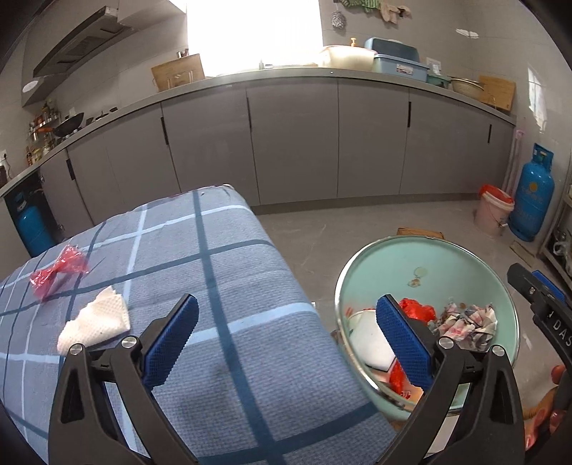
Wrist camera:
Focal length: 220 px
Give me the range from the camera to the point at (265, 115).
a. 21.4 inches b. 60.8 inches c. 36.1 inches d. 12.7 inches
c
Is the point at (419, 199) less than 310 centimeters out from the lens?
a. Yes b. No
a
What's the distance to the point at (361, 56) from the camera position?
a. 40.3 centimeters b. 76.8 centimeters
b
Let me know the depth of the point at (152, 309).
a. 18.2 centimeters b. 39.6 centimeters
a
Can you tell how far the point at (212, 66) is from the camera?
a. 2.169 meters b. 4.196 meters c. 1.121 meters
c
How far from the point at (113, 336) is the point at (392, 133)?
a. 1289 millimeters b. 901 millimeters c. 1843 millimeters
a
